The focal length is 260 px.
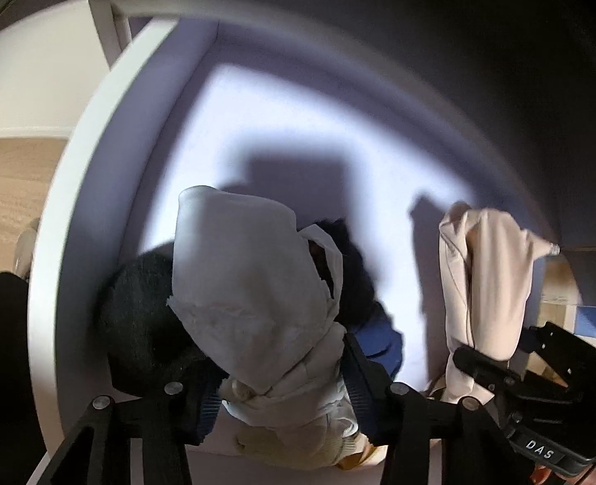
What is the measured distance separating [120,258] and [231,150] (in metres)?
0.106

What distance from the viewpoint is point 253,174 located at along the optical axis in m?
0.170

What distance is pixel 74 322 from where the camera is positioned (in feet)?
0.275

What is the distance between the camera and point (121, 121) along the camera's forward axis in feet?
0.301

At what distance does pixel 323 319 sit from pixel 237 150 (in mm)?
130

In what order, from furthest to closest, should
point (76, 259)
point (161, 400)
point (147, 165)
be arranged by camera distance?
point (147, 165) → point (76, 259) → point (161, 400)

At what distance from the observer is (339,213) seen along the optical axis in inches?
7.43

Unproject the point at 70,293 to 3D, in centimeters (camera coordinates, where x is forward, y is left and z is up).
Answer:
(7.9, 10.2, -1.9)

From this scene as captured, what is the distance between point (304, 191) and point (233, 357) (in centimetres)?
13.2

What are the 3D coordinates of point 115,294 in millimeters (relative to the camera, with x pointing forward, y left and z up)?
(109, 98, -26)

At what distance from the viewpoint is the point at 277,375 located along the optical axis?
2.99 inches

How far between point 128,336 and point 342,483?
0.659 feet

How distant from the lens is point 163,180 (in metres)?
0.151

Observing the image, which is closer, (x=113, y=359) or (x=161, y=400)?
(x=161, y=400)

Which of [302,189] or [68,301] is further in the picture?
[302,189]

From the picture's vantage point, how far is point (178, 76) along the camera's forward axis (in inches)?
5.28

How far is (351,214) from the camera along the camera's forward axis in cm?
19.2

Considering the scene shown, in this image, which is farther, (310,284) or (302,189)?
(302,189)

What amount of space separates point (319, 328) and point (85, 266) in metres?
0.114

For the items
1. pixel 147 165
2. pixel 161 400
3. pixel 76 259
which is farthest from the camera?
pixel 147 165

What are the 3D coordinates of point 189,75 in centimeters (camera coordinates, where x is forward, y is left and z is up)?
(15.3, 8.0, 13.2)

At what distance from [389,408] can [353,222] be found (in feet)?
0.484

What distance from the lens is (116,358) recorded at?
0.106m
